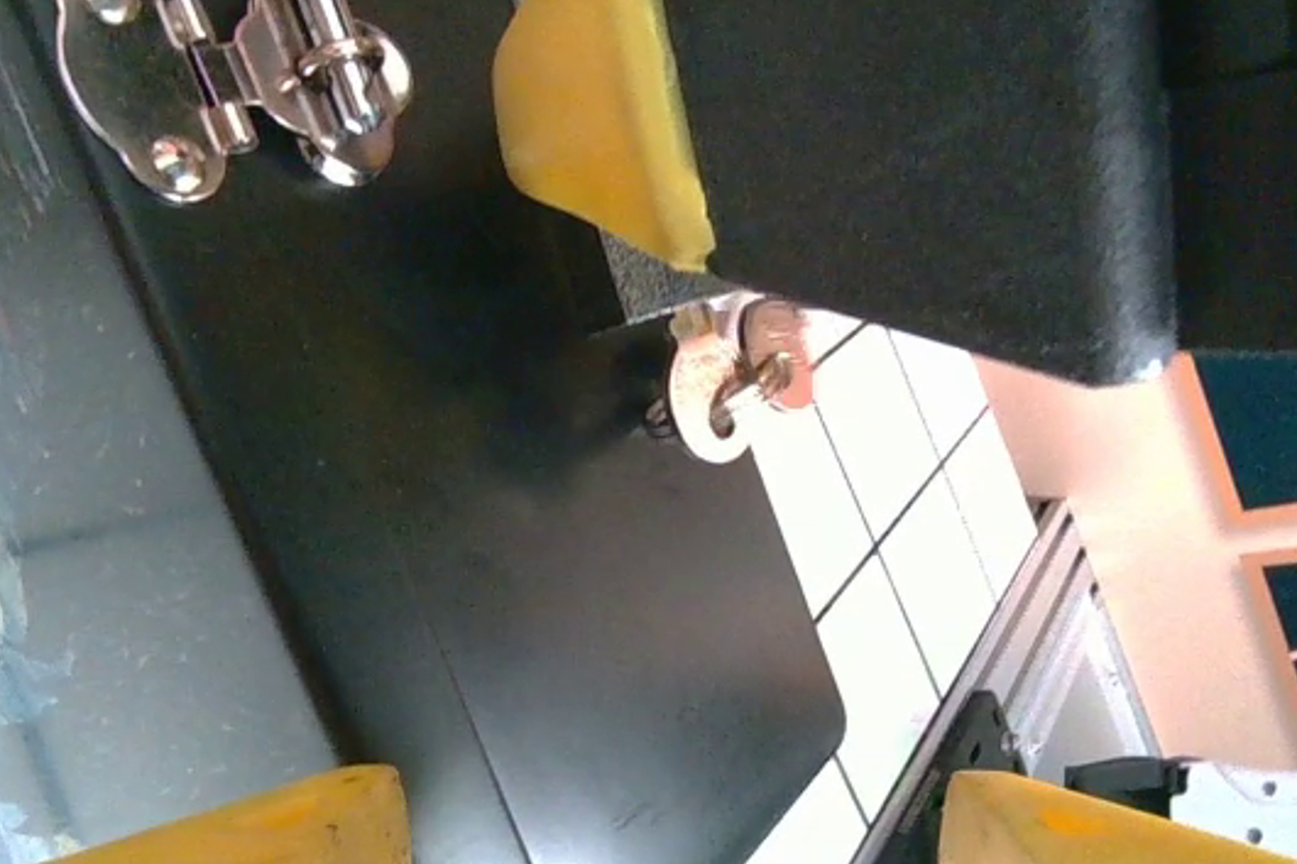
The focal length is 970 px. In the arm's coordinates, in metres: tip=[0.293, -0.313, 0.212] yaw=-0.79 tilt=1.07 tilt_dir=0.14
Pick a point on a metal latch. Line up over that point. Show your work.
Metal latch: at (728, 385)
Spot straight below the gripper: (518, 810)
Gap right in the picture ≈ 0.024 m
Gap up in the picture ≈ 0.055 m
Picture right, in the arm's axes = (cos(yaw), sin(yaw)) = (cos(-0.79), sin(-0.79)) = (0.704, -0.710)
Picture up, in the arm's axes = (-sin(yaw), cos(yaw)) = (0.710, 0.704)
Move = gap right × picture right + gap up × picture up = 0.024 × (0.704, -0.710) + 0.055 × (0.710, 0.704) = (0.056, 0.022) m
Goal = tip + move = (0.293, -0.313) + (0.056, 0.022) = (0.349, -0.291) m
Length of the move = √(0.056² + 0.022²) = 0.060 m
Lined up to begin with (within 0.02 m)? 0.060 ≥ 0.02, so no
